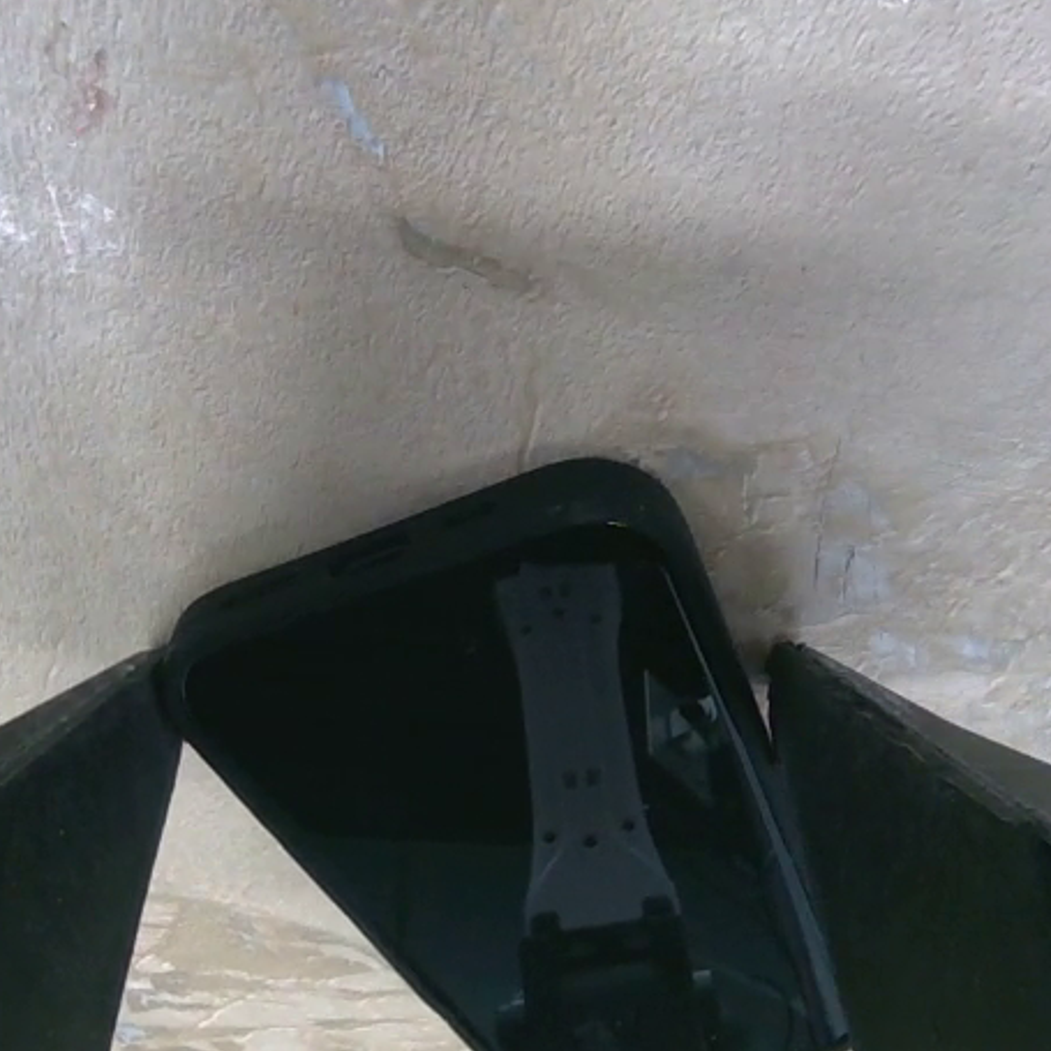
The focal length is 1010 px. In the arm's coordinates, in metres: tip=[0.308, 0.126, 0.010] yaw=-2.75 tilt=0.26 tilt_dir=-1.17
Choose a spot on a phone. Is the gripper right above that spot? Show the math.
Phone: at (460, 696)
Spot straight below the gripper: (470, 724)
Offset right in the picture ≈ -0.001 m
Offset up in the picture ≈ 0.008 m
Picture right, in the arm's axes = (cos(yaw), sin(yaw)) = (cos(-2.75), sin(-2.75)) = (-0.924, -0.382)
Picture up, in the arm's axes = (-sin(yaw), cos(yaw)) = (0.382, -0.924)
Move = offset right * picture right + offset up * picture up = -0.001 * (-0.924, -0.382) + 0.008 * (0.382, -0.924) = (0.004, -0.007) m
Goal = tip + move = (0.308, 0.126) + (0.004, -0.007) = (0.312, 0.119) m
Distance to move = sqrt(0.004^2 + (-0.007)^2) = 0.008 m
Lined up (within 0.02 m)? 0.008 < 0.02, so yes
